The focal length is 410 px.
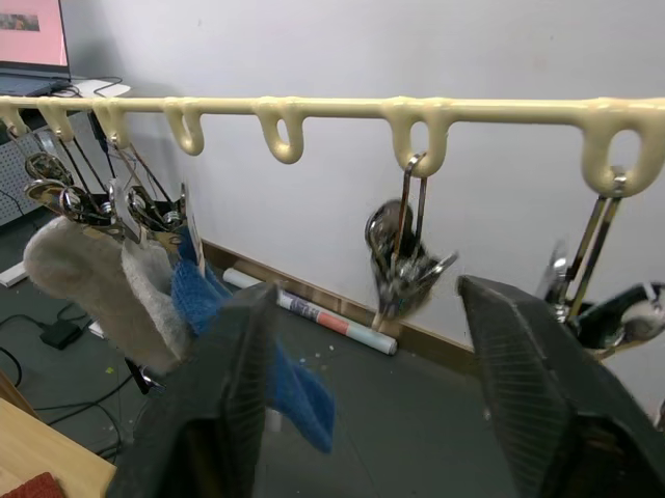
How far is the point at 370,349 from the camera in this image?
1228mm

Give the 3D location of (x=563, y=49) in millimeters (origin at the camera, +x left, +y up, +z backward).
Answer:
(-370, 315, -645)

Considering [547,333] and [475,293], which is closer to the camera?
[547,333]

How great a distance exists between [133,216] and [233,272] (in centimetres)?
121.7

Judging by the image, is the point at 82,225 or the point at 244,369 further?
the point at 82,225

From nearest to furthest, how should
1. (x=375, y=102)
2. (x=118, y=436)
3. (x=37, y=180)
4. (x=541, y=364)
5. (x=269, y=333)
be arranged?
1. (x=541, y=364)
2. (x=269, y=333)
3. (x=375, y=102)
4. (x=37, y=180)
5. (x=118, y=436)

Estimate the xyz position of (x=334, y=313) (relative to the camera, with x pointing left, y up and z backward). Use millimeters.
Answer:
(-2, -213, -1260)

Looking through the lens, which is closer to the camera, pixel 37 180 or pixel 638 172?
pixel 638 172

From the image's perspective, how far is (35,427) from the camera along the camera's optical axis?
12.47 inches

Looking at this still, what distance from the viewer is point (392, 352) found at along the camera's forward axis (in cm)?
119.9

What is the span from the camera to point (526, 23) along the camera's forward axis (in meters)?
0.65

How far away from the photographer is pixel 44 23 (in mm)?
1043

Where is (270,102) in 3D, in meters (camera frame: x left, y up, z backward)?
(0.019, 0.044, -0.124)

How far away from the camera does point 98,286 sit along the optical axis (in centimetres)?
26.4

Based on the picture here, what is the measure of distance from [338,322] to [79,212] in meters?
1.07

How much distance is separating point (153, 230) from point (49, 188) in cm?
5.4

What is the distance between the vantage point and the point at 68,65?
1.06 m

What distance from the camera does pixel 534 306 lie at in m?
0.08

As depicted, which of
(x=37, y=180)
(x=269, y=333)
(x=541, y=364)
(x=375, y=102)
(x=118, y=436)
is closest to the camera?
(x=541, y=364)

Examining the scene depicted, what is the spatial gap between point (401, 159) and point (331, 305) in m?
1.18

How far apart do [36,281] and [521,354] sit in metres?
0.28

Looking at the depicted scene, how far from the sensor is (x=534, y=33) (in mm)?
651

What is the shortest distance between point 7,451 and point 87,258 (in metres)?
0.18
